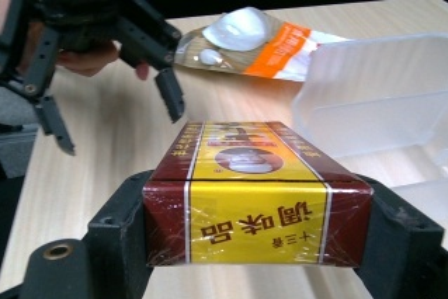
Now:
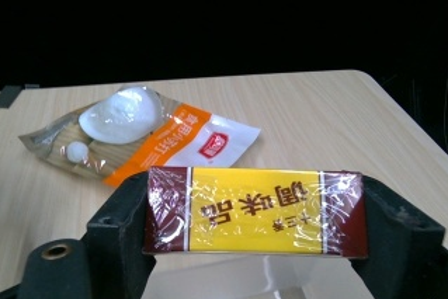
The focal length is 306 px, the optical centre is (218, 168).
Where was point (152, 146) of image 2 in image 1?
[271, 51]
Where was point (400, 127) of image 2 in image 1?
out of view
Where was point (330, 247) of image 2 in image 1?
moved
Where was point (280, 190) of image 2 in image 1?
moved
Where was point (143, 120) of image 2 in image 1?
[255, 34]
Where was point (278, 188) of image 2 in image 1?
moved
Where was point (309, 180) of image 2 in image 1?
moved
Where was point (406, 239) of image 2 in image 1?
on the gripper
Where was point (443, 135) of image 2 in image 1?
out of view
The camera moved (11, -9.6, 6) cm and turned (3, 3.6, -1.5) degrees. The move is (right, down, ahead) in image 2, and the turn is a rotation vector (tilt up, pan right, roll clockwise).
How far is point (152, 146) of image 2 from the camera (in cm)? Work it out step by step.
In image 1: (271, 51)
Lens distortion: small
With the camera's turn undone = (271, 51) rotated by (-3, -3.6, 1.5) degrees = (253, 71)
Disparity in x = 253 - 152 = 101 px
Pixels from centre = 253 - 218 = 35 px
Depth = (focal length * move right - pixels from centre * move ahead) / disparity = (306 * 11 - 35 * 6) / 101 = (3366 - 210) / 101 = 3156 / 101 = 31.2 cm
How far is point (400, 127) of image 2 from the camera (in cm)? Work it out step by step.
In image 1: out of view, so can't triangulate
Estimated depth ~ 39.9 cm
